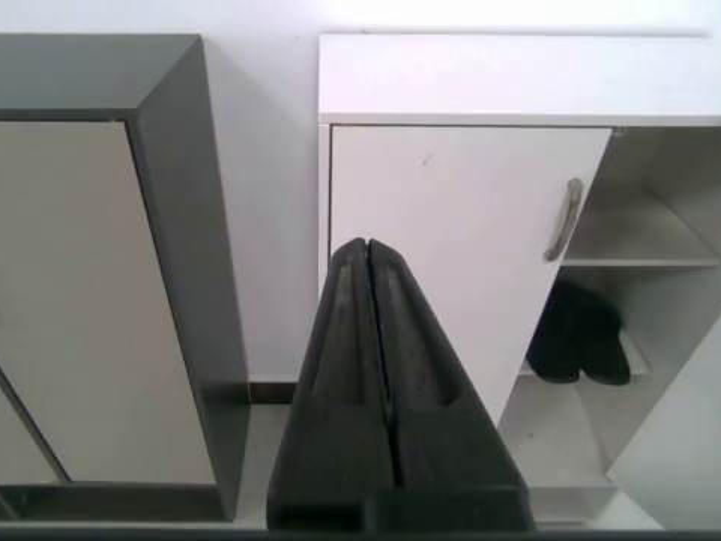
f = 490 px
Q1. Quick one: depth of the white cabinet near (479, 75)? Give it in centimeters.
A1. 57.2

Q2. Camera-wise, the surface at (217, 426) or the surface at (165, 93), which is closer?
A2. surface at (165, 93)

Q3. Check: the surface at (26, 167) nearer than 30 centimeters to camera? (yes/no)
A3. No

Q4. Depth to the surface at (616, 105), please. Give it in centimeters.
A4. 51.3

Q5. checking depth order, the surface at (573, 51) or the surface at (54, 208) nearer the camera?
A5. surface at (54, 208)

Q6. Work out how far the surface at (251, 319) is from the camera's viewpoint. Give it in centimeters.
A6. 106.5

